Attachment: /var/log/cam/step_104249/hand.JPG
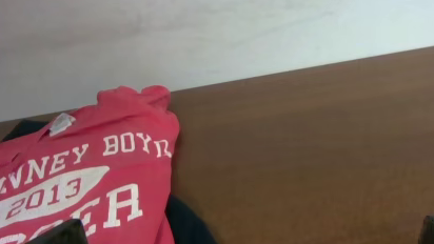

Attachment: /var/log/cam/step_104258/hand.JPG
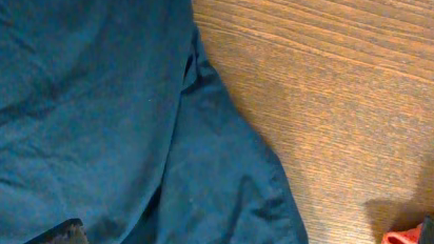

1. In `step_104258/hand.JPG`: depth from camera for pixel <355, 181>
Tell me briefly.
I'd estimate 217 mm.
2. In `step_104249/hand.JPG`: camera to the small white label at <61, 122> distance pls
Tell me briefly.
The depth is 544 mm.
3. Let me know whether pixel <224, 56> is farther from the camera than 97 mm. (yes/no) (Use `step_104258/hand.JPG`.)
yes
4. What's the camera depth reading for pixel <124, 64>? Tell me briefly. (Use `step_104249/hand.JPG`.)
Close to 627 mm.
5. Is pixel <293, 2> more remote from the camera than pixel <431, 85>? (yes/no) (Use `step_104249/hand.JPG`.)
yes
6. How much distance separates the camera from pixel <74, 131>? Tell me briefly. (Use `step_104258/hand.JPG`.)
Roughly 219 mm.
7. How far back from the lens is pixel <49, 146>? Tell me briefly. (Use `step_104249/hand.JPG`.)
495 mm, roughly.
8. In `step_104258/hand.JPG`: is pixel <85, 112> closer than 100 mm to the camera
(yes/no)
no
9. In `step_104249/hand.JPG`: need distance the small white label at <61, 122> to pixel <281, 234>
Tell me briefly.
Around 387 mm.
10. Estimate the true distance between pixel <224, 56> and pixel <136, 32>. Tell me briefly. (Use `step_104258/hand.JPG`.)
About 57 mm.
